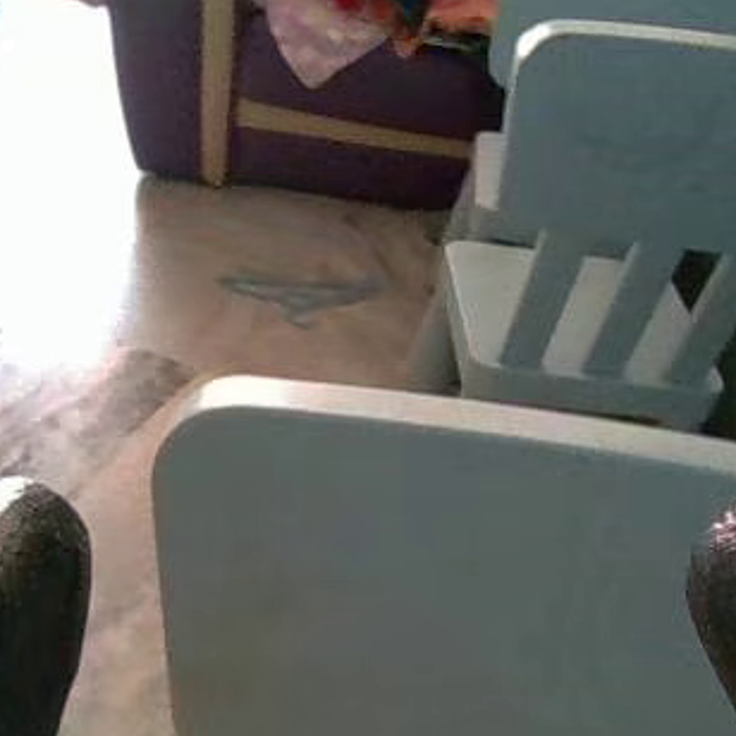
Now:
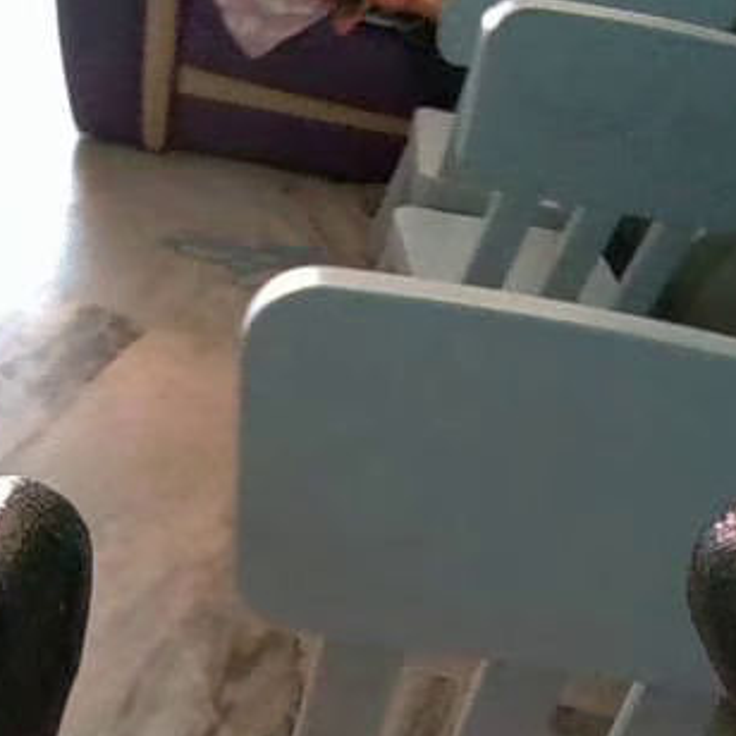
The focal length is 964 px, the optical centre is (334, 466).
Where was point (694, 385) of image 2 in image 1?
[702, 511]
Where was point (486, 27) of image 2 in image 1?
[520, 56]
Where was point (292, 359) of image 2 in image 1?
[207, 488]
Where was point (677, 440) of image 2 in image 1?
[685, 574]
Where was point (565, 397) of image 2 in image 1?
[540, 527]
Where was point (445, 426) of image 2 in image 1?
[397, 560]
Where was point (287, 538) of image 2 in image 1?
[225, 682]
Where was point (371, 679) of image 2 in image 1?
out of view
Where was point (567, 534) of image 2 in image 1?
[556, 679]
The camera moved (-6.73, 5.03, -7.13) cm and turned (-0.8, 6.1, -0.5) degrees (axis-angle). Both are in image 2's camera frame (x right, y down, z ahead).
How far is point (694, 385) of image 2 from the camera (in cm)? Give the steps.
Same point in image 1: (702, 511)
Lens distortion: small
Corrected for the turn = (702, 511) rotated by (0.8, -6.1, 0.5) degrees = (588, 499)
Disparity in y = 499 − 385 = 114 px
Pixels from centre = 499 − 466 = 33 px
Depth = (focal length × move down − pixels from centre × move ahead) / disparity = (964 × 5.03 − 33 × (-7.13)) / 114 = (4848.92 − (-235.29)) / 114 = 5084.21 / 114 = 44.6 cm
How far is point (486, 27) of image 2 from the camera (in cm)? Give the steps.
Same point in image 1: (520, 56)
Lens distortion: small
Corrected for the turn = (520, 56) rotated by (0.8, -6.1, 0.5) degrees = (420, 47)
Disparity in x = 420 − 486 = -66 px
Pixels from centre = 420 − 334 = 86 px
Depth = (focal length × move right − pixels from centre × move ahead) / disparity = (964 × (-6.73) − 86 × (-7.13)) / (-66) = (-6487.72 − (-613.18)) / (-66) = -5874.54 / (-66) = 89.0 cm
